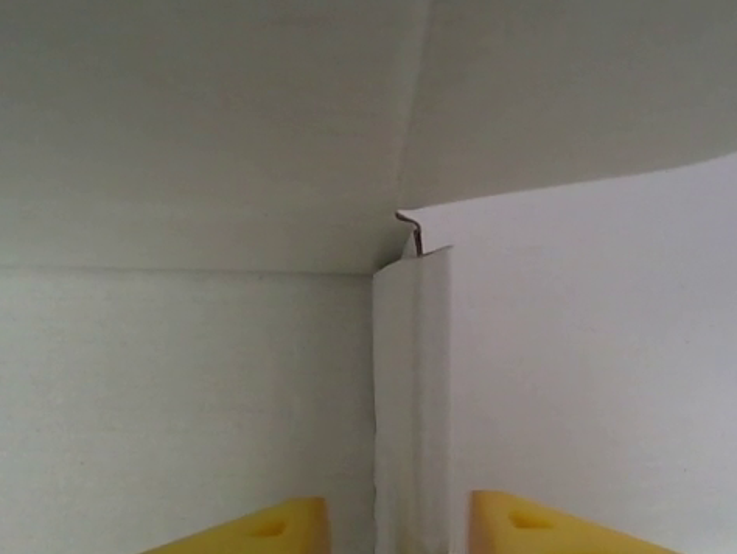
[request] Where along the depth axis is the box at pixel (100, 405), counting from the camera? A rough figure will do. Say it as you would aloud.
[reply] one hundred twelve millimetres
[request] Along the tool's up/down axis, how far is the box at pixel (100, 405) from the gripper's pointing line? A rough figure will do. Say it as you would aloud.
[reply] up five millimetres
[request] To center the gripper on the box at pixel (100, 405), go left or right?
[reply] left
